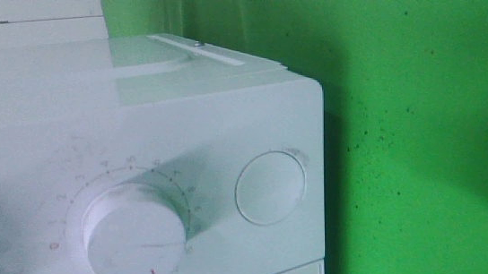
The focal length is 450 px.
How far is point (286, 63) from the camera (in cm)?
25.5
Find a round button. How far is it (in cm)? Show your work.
Location: (270, 187)
Edge pixels: (246, 219), (293, 156)
Size in the image = sqrt((293 - 246)^2 + (219 - 156)^2) = 79 px
Physical size: about 3.5 cm
Depth = focal length * physical size / size in the image = 450 * 3.5 / 79 = 19.9 cm
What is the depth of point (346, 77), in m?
0.21
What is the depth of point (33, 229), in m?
0.17
